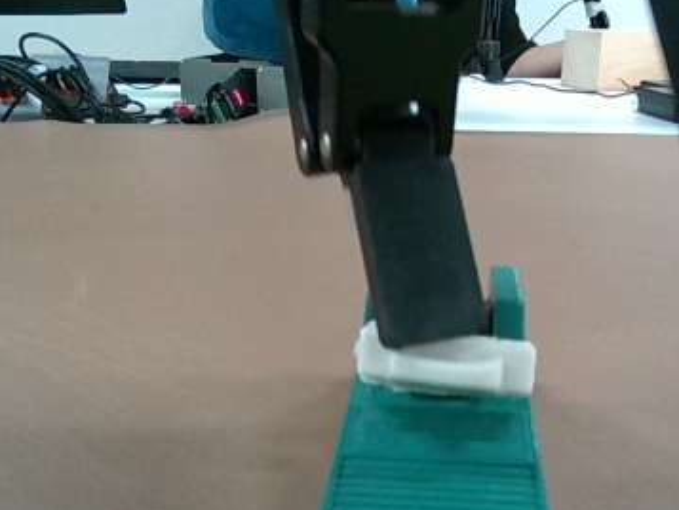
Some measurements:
In terms of distance to the camera, which is greater: the load switch at column 434, row 491 or the white toggle at column 442, row 364? Tell me briefly.
Answer: The white toggle is further away.
What is the depth value of the spot at pixel column 352, row 261? Roughly is fine. Tell me briefly.
Answer: I'd say 36 cm.
how far away is the spot at pixel column 69, row 78 from the camera in this shot
Roughly is fine. Tell me briefly.
Answer: The depth is 85 cm.
Estimate depth: the spot at pixel column 457, row 406. Roughly is fine. Tell me briefly.
Answer: Its depth is about 17 cm.
Determine the distance from the white toggle at column 442, row 364 to the spot at pixel column 358, row 267. Roughly is fine. Tell me briefly.
Answer: Just about 19 cm.
Give me the depth of the spot at pixel column 457, row 415. Roughly is fine. Tell me briefly.
Answer: 16 cm or so.
Along the camera's viewing axis, how much farther is the spot at pixel column 358, row 267 than the spot at pixel column 415, row 202? Roughly is fine. Tell me briefly.
Answer: Estimated 17 cm.
Estimate the distance between the camera and the spot at pixel column 305, row 408. Roughly is fine. Tell me briefly.
Answer: 23 cm from the camera.
